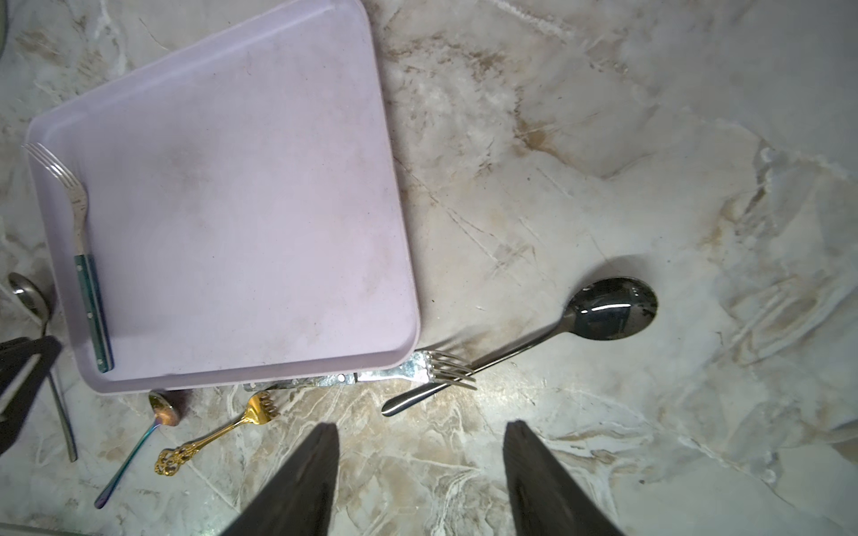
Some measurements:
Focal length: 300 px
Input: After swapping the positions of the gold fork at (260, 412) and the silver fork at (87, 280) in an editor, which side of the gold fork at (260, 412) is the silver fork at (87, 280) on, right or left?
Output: right
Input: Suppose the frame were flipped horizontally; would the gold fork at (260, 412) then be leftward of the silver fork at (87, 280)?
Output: yes
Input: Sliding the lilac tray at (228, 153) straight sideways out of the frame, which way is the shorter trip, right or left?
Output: left
